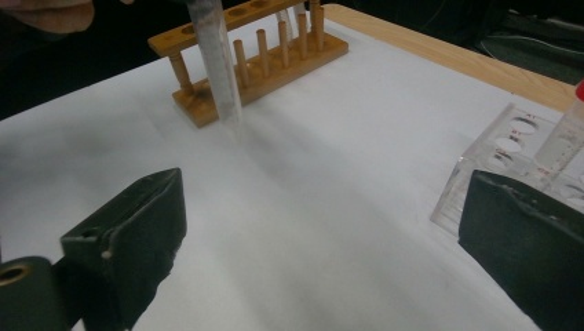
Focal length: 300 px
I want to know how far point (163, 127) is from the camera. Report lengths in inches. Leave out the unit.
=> 13.7
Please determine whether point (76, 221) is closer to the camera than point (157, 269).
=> no
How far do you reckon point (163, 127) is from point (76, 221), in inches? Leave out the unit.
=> 5.2
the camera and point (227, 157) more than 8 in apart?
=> yes
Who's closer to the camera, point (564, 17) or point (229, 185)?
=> point (229, 185)
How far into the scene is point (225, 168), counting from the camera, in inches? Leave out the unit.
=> 11.7
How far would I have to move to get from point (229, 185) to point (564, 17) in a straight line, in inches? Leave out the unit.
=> 86.0
